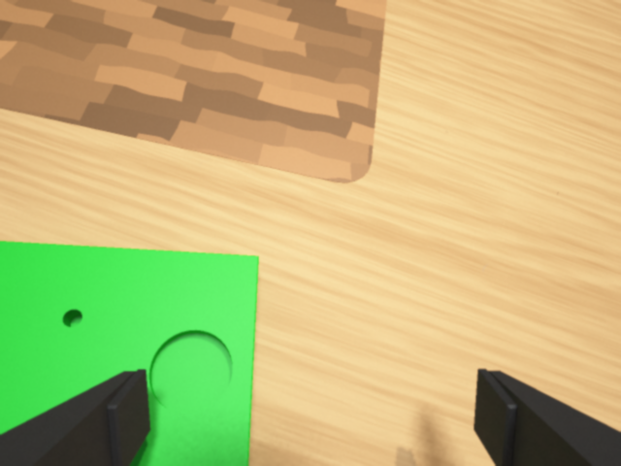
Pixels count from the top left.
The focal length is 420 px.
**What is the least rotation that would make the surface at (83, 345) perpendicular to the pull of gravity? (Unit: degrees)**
0

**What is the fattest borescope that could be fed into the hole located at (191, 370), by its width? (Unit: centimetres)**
2.3

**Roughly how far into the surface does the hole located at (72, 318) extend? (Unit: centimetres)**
0.7

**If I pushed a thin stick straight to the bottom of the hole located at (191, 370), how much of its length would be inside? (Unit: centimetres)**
0.4

